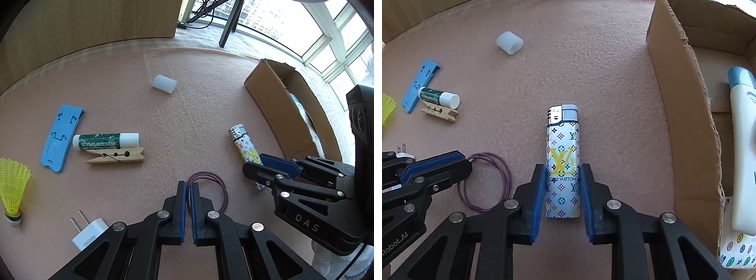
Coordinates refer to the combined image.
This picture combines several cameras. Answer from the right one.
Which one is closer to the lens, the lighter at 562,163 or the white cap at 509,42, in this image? It looks like the lighter is nearer.
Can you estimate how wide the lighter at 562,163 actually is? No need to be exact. About 2 cm across.
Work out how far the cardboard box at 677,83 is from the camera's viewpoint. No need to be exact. Depth: 11 cm.
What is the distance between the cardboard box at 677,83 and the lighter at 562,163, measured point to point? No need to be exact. 10 cm or so.
